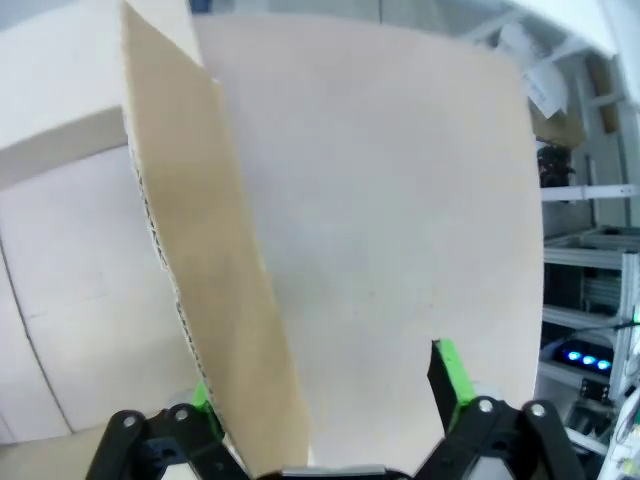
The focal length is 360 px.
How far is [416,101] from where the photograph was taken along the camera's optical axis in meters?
0.38

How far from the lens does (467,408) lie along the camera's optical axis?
0.09 m

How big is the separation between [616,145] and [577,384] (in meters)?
1.65

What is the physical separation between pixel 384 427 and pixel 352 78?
0.39 meters

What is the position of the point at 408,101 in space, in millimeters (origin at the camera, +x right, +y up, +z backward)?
(97, 162, -371)

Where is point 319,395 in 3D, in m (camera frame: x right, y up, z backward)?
(-0.001, -0.154, -0.358)

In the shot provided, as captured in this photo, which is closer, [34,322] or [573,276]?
[34,322]

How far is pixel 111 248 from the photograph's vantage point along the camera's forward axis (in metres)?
0.28

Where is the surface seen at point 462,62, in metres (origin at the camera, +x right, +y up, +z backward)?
(0.181, 0.237, -0.396)

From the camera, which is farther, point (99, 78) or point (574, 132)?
point (574, 132)

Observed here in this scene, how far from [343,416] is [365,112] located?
1.071 feet

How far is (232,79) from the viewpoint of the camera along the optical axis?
1.006ft

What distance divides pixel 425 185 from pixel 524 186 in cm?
17.8

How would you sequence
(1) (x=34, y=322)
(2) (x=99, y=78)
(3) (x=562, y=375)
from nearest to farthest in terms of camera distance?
(2) (x=99, y=78)
(1) (x=34, y=322)
(3) (x=562, y=375)

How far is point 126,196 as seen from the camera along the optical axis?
0.28m

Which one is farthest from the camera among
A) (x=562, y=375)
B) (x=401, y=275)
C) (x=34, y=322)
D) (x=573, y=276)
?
(x=573, y=276)

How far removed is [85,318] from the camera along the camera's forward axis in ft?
0.89

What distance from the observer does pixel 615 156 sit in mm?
1745

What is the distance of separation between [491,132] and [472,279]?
191 millimetres

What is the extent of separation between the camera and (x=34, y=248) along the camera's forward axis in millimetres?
252

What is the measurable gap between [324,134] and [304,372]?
0.24m

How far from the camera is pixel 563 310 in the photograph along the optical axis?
4.327ft

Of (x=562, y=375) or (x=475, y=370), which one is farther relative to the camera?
(x=562, y=375)
